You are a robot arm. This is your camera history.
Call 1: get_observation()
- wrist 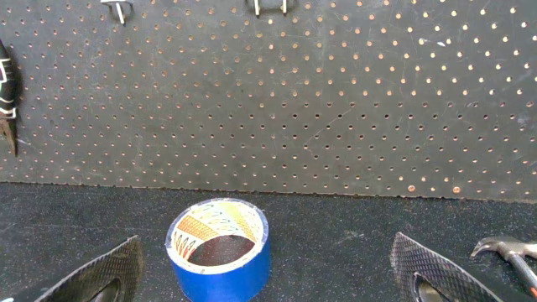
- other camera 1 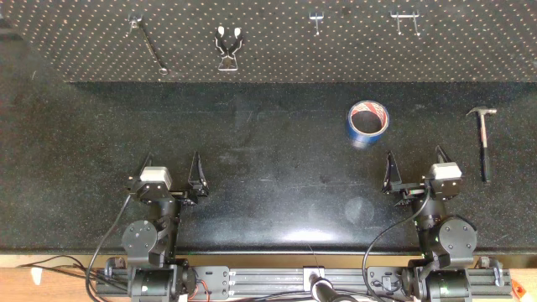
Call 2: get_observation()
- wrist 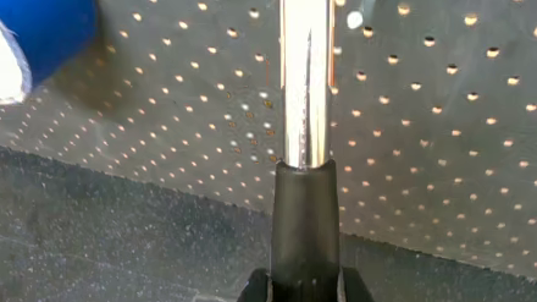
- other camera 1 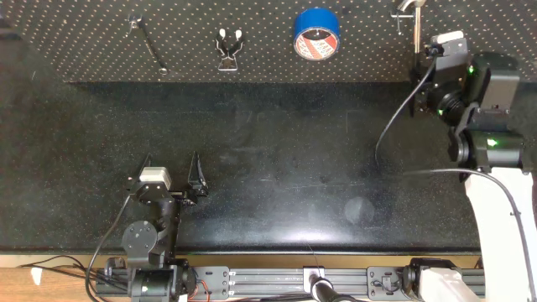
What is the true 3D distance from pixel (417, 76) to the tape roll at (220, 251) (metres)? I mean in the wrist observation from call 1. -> 0.277 metres
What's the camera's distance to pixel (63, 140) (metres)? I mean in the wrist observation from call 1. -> 0.386 metres
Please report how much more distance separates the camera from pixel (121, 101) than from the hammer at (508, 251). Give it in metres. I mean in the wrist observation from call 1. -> 0.096 metres
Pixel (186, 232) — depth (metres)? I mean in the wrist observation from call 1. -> 0.265 metres
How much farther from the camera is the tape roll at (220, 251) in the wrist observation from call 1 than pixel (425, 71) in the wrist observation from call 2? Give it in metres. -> 0.116 metres
